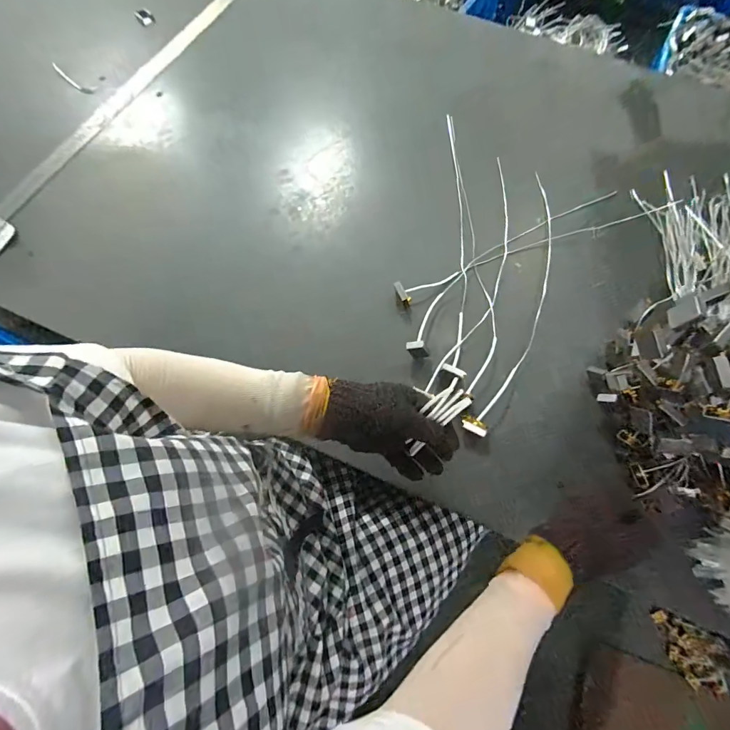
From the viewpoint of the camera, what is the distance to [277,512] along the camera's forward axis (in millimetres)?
444

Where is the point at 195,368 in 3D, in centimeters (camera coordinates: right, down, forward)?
(-16.4, 0.2, 40.7)

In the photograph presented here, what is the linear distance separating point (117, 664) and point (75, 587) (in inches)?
1.52

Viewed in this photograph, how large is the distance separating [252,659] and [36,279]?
63.3cm

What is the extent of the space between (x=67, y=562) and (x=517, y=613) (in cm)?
34.6

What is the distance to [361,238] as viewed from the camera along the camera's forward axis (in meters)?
0.654

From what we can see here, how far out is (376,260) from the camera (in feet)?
2.137

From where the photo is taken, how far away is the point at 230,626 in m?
0.235

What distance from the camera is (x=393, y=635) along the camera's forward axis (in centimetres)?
52.1

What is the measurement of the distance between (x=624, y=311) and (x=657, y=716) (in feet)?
4.144

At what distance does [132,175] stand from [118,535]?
0.695 m

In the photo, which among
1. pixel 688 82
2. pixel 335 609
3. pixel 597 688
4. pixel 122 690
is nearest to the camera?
pixel 122 690

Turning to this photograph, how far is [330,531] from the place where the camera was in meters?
0.518

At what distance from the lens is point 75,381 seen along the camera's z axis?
27.5 centimetres

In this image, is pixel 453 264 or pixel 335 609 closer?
pixel 335 609

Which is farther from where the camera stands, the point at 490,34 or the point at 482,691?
the point at 490,34

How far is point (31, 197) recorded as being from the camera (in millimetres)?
668

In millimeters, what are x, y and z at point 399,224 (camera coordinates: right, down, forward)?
(59, -232, 640)

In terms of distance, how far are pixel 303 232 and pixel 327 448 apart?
35.6cm

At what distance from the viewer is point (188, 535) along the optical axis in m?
0.253

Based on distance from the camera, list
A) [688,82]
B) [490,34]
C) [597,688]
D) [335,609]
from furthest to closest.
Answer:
1. [597,688]
2. [490,34]
3. [688,82]
4. [335,609]

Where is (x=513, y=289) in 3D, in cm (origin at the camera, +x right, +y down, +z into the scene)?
(24.9, -12.7, 64.5)

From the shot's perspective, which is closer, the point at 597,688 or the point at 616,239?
the point at 616,239
